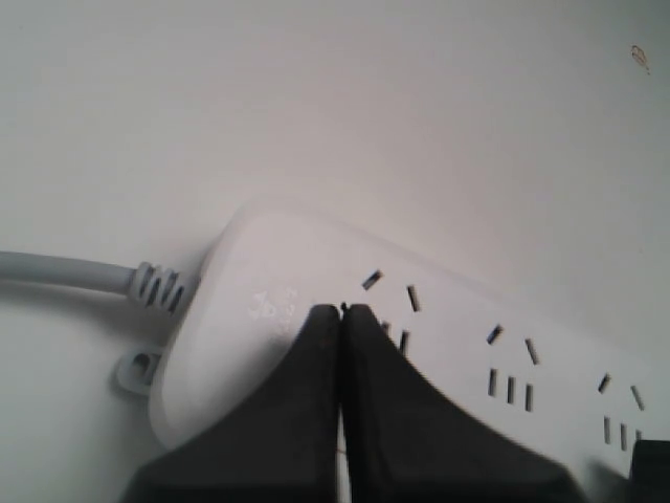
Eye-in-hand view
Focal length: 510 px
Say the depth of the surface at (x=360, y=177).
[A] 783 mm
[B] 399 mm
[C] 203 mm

C

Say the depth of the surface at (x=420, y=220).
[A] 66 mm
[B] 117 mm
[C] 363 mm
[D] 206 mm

D

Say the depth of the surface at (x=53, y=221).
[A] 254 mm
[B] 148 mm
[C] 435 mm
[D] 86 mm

B

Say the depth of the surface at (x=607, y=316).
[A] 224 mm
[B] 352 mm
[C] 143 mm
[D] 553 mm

A

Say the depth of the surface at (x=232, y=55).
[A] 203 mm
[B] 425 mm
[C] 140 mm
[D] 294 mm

A

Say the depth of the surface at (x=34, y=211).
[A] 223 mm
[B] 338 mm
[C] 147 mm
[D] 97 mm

C

